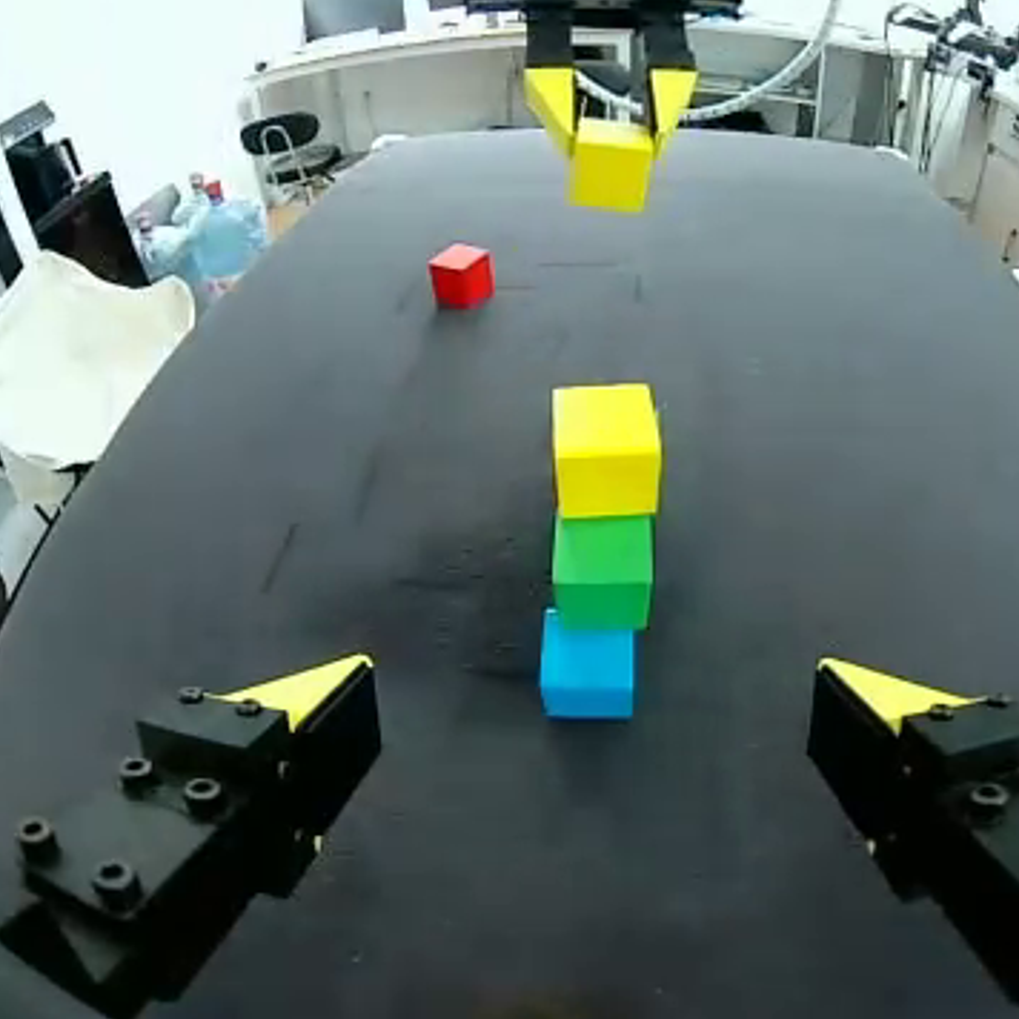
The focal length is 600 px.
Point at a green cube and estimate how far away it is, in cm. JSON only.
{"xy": [599, 556], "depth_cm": 18.5}
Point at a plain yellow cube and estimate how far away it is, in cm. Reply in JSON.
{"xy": [605, 427], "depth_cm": 18.2}
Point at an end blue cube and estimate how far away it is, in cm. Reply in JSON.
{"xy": [585, 665], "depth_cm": 18.8}
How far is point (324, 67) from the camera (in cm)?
206.1
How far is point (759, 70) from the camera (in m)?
2.34
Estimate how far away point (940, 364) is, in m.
0.34
